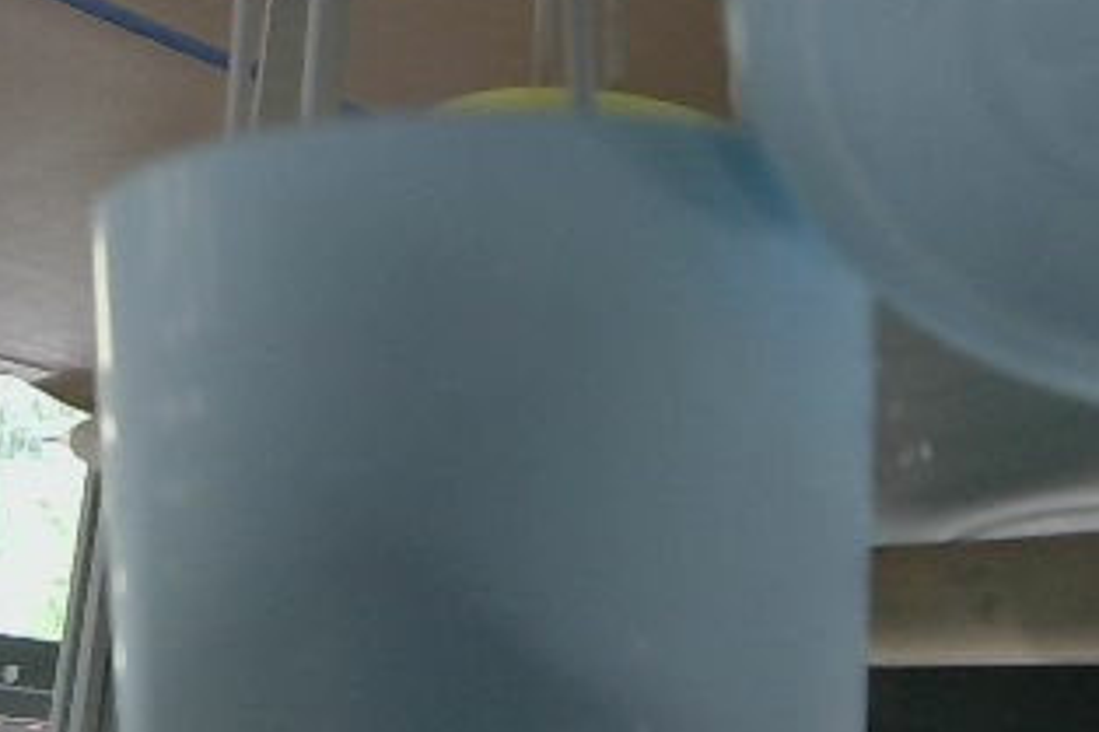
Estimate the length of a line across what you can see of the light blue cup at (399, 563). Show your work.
Actual size ≈ 5.4 cm
Edge pixels: (117, 563), (862, 563)
Size in pixels = 862 - 117 = 745 px
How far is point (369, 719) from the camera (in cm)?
10.3
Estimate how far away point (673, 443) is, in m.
0.105
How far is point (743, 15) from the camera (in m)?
0.112
